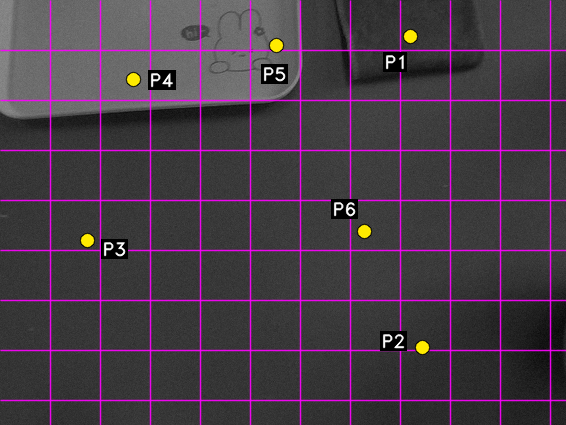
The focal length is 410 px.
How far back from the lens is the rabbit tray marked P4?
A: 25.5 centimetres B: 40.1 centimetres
B

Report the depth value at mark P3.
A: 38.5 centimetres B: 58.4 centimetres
A

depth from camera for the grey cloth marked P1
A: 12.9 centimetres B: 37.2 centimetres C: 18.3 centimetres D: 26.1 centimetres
B

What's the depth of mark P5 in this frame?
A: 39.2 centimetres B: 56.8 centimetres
A

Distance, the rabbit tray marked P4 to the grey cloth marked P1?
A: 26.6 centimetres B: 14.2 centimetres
A

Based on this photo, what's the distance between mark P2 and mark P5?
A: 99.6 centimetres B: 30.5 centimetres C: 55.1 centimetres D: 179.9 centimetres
B

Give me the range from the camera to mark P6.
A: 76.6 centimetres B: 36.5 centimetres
B

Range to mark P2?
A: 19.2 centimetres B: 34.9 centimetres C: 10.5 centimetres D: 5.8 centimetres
B

